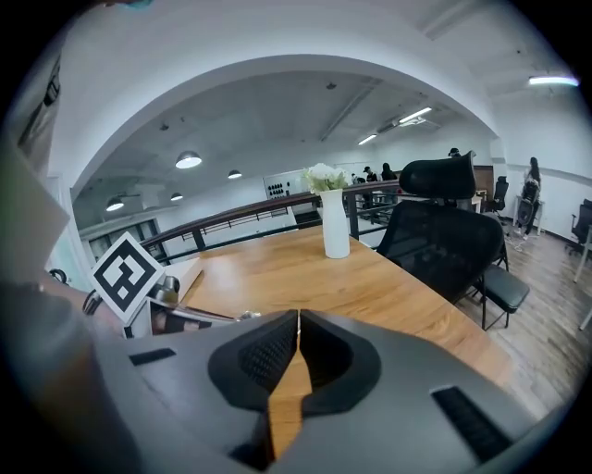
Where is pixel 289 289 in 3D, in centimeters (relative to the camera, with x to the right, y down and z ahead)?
(-2.8, 13.6, 37.9)

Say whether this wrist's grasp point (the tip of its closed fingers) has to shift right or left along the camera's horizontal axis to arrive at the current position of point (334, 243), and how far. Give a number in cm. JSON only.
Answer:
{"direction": "right", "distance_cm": 12.7}

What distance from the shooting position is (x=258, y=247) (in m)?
0.762

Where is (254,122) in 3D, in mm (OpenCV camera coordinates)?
(-1356, -3561, 3358)

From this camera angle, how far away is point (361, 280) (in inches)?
13.87

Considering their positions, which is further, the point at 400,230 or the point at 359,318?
the point at 400,230

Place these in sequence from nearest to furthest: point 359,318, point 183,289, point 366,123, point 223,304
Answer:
1. point 359,318
2. point 223,304
3. point 183,289
4. point 366,123

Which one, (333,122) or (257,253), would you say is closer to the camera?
(257,253)

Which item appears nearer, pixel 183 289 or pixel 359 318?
pixel 359 318

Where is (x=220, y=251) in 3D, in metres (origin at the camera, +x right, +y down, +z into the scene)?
(-0.510, 0.068, 0.826)

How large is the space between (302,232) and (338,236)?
418 mm

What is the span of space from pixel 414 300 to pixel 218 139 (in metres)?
5.514

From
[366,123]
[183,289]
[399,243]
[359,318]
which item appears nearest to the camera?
[359,318]

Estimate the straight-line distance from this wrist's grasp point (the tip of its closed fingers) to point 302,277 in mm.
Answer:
325

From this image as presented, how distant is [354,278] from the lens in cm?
37.0

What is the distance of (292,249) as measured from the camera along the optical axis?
0.648 meters

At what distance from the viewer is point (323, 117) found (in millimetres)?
3734

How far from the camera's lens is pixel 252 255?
676 millimetres

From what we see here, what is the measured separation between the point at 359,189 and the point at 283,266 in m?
0.897

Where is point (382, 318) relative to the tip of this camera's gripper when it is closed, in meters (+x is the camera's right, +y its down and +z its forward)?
(0.169, 0.099, 0.124)

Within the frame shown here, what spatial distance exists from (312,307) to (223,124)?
4.804 metres

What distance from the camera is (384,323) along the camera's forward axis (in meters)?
0.218

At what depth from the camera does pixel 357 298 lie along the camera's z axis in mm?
298

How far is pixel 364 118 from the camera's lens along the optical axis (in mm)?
3591

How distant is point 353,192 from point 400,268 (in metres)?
0.838

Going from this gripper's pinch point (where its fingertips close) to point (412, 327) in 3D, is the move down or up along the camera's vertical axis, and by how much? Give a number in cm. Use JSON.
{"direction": "down", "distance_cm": 10.4}

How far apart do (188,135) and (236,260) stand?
4552 millimetres
